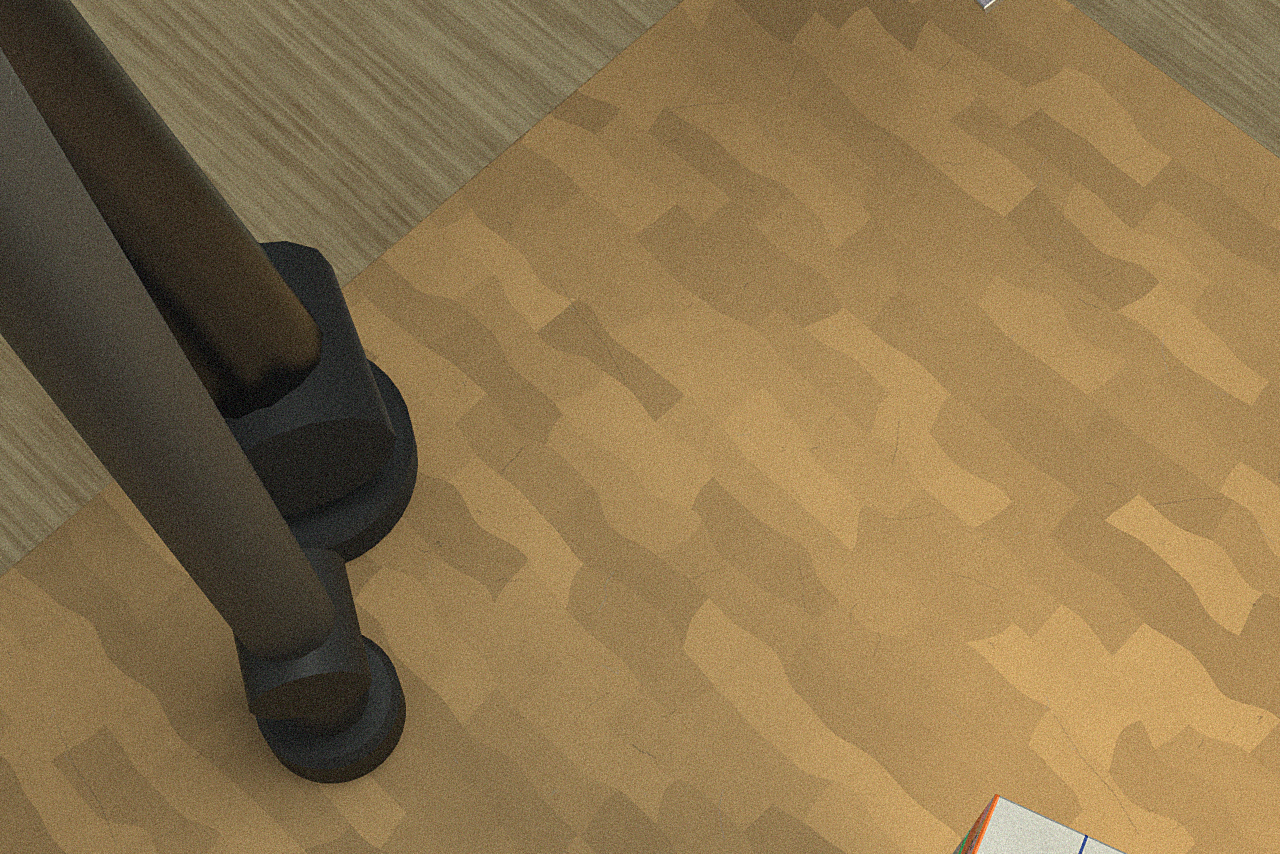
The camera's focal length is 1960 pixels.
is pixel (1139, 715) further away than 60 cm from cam Yes.
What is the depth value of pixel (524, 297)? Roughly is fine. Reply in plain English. Its depth is about 105 cm.
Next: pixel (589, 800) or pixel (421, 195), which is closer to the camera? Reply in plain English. Pixel (589, 800), I think.
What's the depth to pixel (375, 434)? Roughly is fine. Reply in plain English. I'd say 89 cm.
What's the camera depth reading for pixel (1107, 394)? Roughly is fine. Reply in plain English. It's roughly 103 cm from the lens.
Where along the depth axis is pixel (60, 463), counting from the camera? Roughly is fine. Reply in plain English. 174 cm, roughly.
